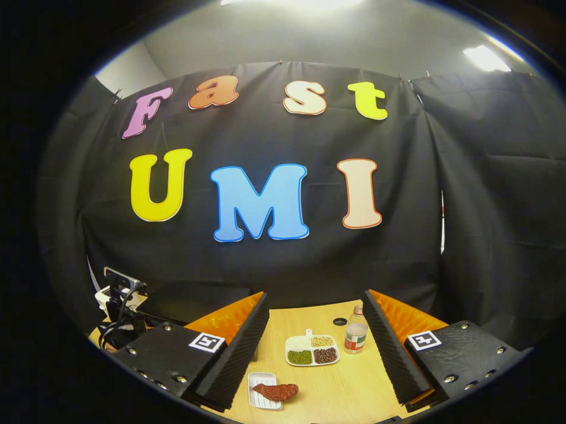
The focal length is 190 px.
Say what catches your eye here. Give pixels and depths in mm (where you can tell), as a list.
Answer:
- plastic bottle (355,337): 341 mm
- reddish-brown slab (276,390)

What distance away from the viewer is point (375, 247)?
2.128ft

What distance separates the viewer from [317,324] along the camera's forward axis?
541 millimetres

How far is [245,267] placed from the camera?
644 mm

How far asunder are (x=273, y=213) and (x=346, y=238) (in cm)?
28.1

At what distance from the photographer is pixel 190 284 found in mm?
634

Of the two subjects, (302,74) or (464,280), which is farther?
(302,74)

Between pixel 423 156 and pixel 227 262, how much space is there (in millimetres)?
932

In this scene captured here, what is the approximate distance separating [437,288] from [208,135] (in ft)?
4.150

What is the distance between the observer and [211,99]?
624 millimetres

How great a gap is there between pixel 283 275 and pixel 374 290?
383 mm

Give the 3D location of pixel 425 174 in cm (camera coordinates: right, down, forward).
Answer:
(59.0, -18.7, 61.9)

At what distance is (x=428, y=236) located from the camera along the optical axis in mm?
629

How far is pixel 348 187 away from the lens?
644mm

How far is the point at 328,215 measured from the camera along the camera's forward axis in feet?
2.117

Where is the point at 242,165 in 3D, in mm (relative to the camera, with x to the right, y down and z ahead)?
(-145, -182, 637)
